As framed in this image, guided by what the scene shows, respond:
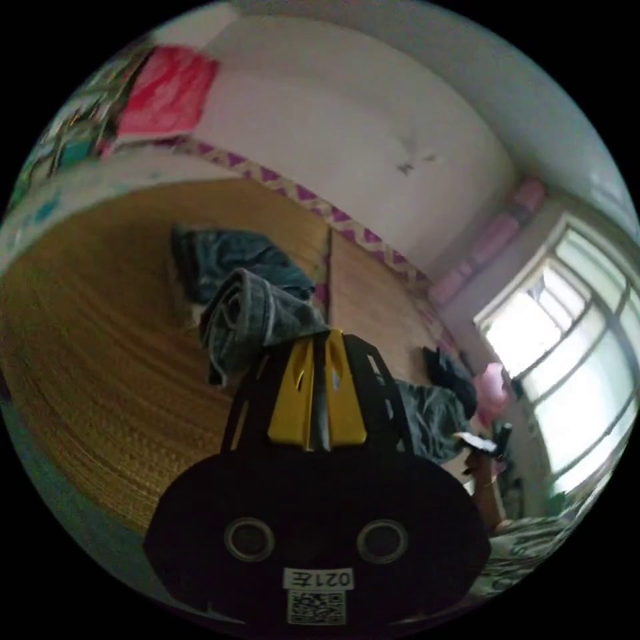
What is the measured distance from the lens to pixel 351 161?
1.348 meters

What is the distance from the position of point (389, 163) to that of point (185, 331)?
2041 millimetres

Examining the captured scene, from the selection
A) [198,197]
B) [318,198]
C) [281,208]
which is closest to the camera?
[198,197]

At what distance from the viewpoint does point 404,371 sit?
764mm

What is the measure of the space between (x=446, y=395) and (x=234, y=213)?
4.338 ft

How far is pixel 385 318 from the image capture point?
3.263ft

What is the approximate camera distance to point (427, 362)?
0.950m

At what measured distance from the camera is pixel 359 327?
766 millimetres

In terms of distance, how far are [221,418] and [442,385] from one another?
3.117 feet

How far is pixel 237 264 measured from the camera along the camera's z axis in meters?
0.446

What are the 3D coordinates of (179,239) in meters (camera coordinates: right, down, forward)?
(-0.366, -0.221, 0.367)

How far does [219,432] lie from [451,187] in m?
2.483

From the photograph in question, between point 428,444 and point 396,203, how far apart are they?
6.604 feet

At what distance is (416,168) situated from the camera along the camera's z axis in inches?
51.77

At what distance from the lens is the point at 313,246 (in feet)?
3.418

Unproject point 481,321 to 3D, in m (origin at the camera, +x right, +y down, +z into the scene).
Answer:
(1.642, -0.044, 1.553)

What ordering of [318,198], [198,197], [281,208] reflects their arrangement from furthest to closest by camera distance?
[318,198], [281,208], [198,197]

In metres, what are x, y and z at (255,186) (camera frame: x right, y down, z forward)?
(-0.573, -1.179, 1.280)

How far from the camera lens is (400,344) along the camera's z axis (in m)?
0.902

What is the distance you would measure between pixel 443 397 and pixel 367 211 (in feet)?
5.864

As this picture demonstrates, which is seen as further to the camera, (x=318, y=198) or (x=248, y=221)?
(x=318, y=198)

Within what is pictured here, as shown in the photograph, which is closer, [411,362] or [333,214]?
[411,362]

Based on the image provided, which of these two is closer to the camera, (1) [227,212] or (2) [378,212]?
(1) [227,212]
